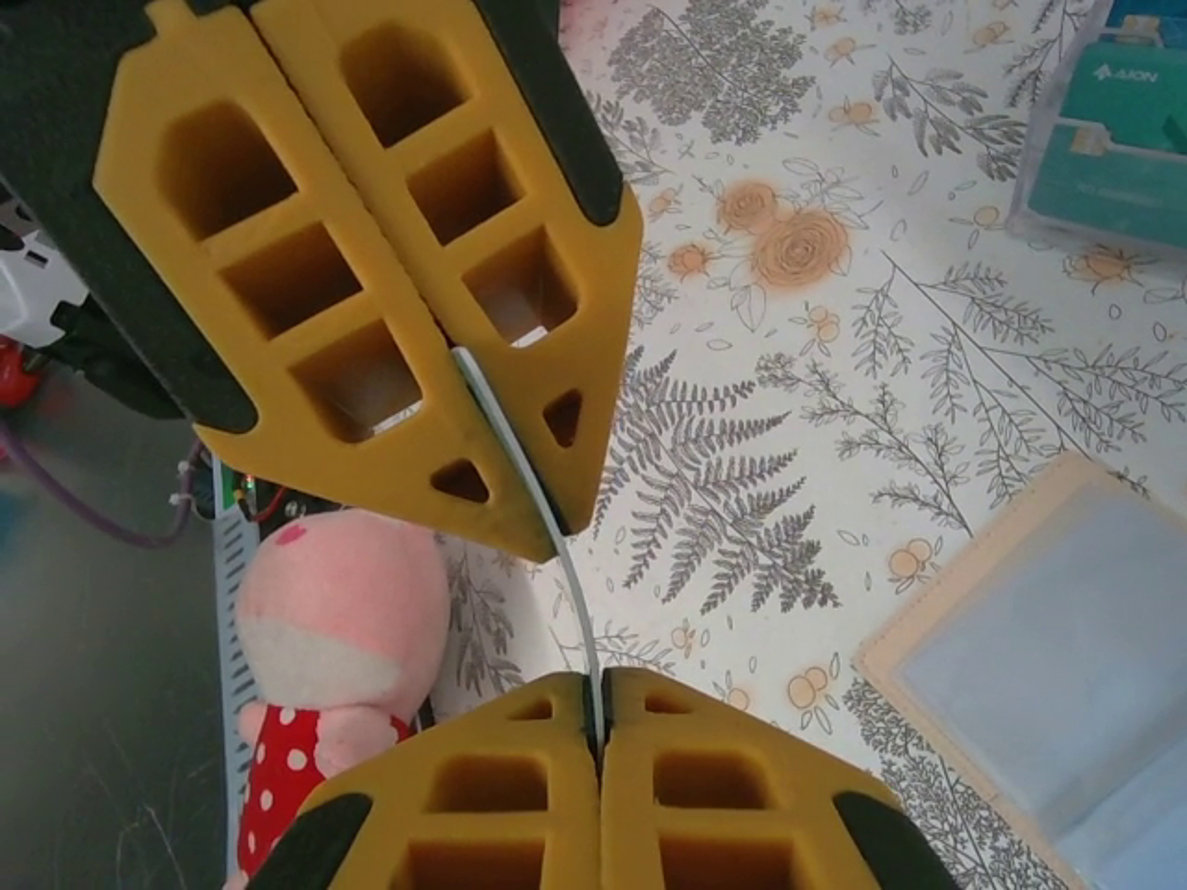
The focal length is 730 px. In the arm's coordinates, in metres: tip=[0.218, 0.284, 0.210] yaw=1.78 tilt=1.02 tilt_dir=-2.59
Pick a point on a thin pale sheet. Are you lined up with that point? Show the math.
Thin pale sheet: pixel (538, 492)
Going straight down, the gripper lands at: (874, 774)
Gap right in the picture ≈ 0.006 m, after correcting for the viewing angle (in raw pixels, the point is left of the landing spot)
Gap up in the picture ≈ 0.019 m
Picture right, in the arm's axes = (cos(yaw), sin(yaw)) = (cos(1.78), sin(1.78)) = (-0.208, 0.978)
Picture up, in the arm's axes = (-sin(yaw), cos(yaw)) = (-0.978, -0.208)
Move = gap right * picture right + gap up * picture up = 0.006 * (-0.208, 0.978) + 0.019 * (-0.978, -0.208) = (-0.020, 0.002) m
Goal = tip + move = (0.218, 0.284) + (-0.020, 0.002) = (0.198, 0.286) m
Distance to move = sqrt((-0.020)^2 + 0.002^2) = 0.02010 m
Lined up (within 0.02 m)? 0.02010 >= 0.02, so no
